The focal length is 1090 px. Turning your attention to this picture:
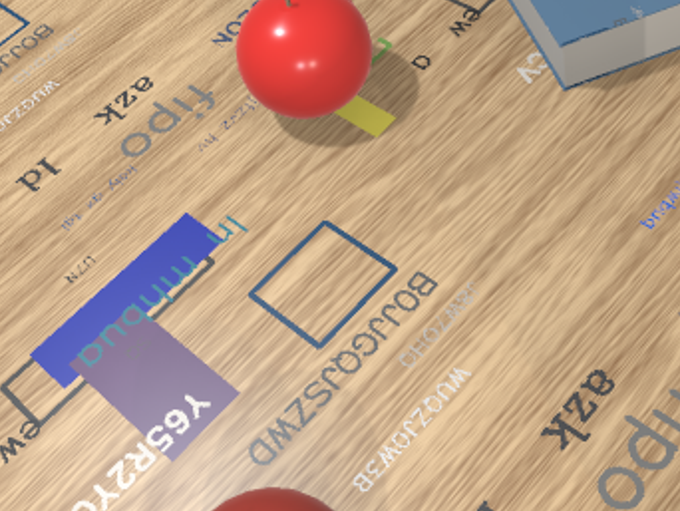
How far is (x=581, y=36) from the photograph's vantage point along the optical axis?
1.837ft

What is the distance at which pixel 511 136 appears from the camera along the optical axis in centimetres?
57.7

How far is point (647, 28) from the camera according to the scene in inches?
22.41

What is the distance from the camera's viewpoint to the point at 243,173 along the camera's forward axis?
603mm
